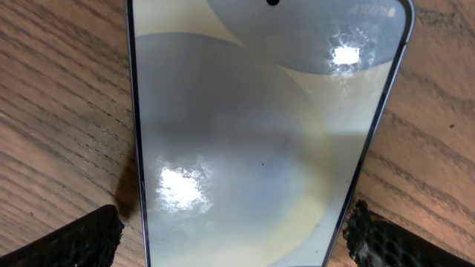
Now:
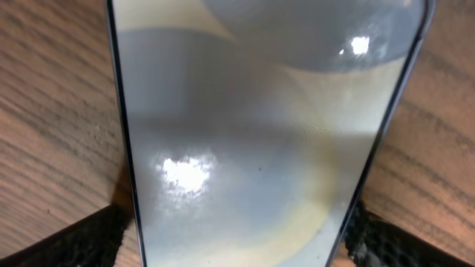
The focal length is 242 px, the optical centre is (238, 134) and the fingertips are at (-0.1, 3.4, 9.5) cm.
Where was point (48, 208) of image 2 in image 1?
[31, 211]
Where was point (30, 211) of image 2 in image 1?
[13, 213]
